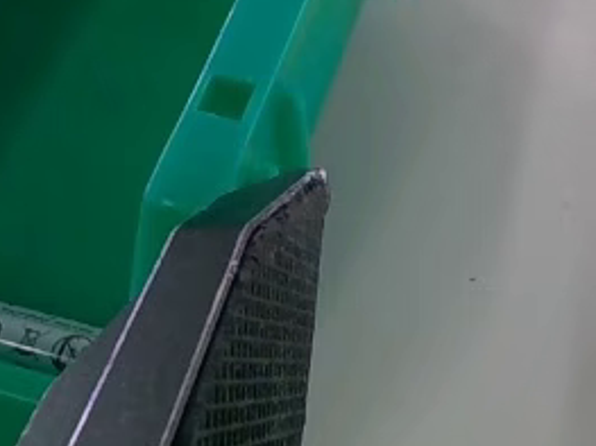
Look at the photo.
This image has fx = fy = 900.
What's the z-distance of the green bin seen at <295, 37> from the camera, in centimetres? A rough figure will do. 13 centimetres
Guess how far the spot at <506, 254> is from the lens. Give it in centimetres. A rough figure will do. 19 centimetres
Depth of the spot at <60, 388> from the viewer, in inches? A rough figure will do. 3 inches
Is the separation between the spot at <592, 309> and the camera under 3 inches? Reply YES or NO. NO
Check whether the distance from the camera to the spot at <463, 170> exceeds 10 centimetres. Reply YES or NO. YES
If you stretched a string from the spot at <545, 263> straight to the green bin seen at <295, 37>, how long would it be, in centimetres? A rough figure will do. 8 centimetres
